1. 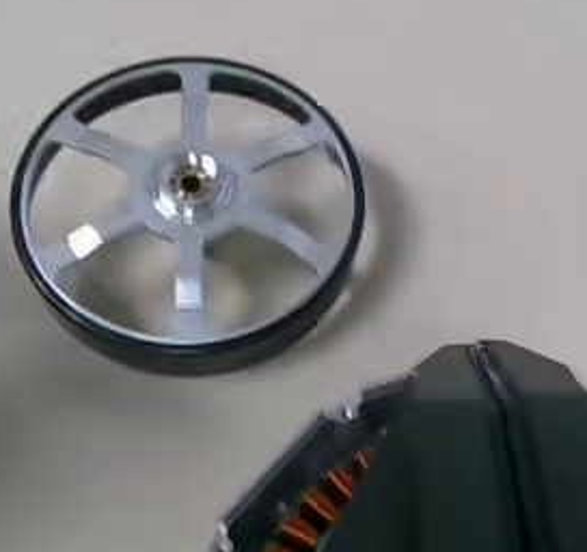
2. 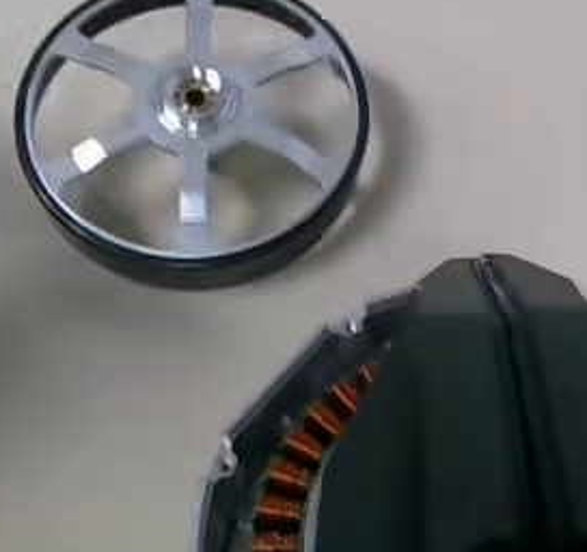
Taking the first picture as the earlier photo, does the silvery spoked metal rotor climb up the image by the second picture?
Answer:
Yes
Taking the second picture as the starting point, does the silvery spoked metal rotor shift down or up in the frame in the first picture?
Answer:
Down
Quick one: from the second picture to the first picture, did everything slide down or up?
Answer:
Down
